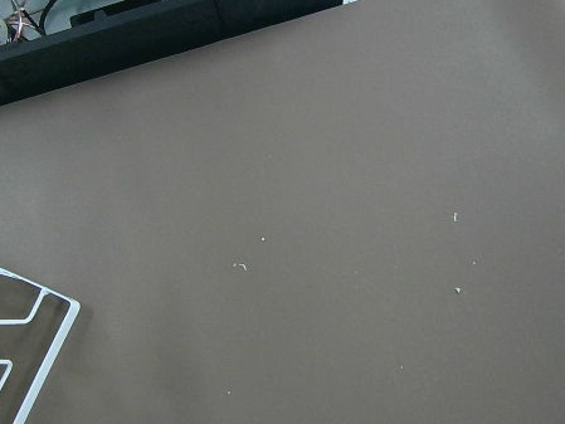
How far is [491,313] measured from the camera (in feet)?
1.386

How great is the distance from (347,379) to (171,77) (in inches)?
11.08

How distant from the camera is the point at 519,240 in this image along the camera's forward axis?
435 millimetres

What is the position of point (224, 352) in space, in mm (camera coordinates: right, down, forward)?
(-42, 103, 430)

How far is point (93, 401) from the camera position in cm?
42.8

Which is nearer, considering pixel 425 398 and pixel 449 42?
pixel 425 398

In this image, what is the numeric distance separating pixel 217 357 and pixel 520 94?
0.312 m

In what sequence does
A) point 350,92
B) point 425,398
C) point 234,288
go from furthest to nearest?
1. point 350,92
2. point 234,288
3. point 425,398

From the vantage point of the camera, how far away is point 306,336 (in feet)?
1.405

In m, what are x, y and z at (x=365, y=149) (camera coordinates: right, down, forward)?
(0.066, -0.050, 0.463)

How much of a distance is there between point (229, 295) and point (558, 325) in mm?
238

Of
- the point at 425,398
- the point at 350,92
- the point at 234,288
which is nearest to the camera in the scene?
the point at 425,398

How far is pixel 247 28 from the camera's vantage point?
0.495m

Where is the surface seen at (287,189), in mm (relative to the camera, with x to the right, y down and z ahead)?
(4, -18, 459)

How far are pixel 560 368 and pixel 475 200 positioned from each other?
0.132 m

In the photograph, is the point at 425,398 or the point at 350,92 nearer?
the point at 425,398

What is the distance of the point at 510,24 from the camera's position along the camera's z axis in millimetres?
482

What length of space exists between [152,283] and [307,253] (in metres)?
0.120

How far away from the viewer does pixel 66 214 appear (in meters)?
0.467

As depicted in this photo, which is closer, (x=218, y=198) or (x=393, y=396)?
(x=393, y=396)

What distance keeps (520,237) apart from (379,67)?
0.174 metres

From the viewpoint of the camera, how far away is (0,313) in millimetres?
450

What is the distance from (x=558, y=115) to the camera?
0.458 m
